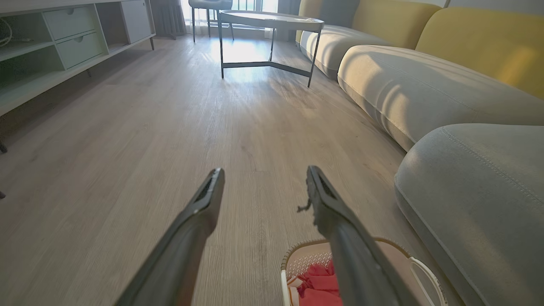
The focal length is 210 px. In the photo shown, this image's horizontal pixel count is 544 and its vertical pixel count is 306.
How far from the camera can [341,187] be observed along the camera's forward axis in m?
0.787

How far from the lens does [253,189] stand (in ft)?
2.482

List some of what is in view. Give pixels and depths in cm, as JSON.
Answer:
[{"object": "round table", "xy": [272, 19], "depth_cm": 143.3}]

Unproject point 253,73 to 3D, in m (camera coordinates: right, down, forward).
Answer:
(-0.144, -0.641, 1.848)

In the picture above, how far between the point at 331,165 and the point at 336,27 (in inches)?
81.67

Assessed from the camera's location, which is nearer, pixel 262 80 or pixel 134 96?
pixel 134 96

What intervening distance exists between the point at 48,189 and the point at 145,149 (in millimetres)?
338

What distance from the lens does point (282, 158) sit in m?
0.916

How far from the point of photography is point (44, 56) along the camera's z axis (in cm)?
105.1

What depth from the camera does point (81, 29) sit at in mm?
1221

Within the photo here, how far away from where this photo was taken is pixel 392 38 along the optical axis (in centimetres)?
185.3

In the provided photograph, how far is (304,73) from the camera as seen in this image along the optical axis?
1.654 m

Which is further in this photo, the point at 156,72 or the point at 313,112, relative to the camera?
the point at 156,72

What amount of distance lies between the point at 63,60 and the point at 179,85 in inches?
25.03

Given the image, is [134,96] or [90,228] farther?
[134,96]

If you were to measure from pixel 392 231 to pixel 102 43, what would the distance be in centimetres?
197.6

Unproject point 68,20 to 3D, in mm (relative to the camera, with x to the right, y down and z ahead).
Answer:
(-1150, -714, 1122)

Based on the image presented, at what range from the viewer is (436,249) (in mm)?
516
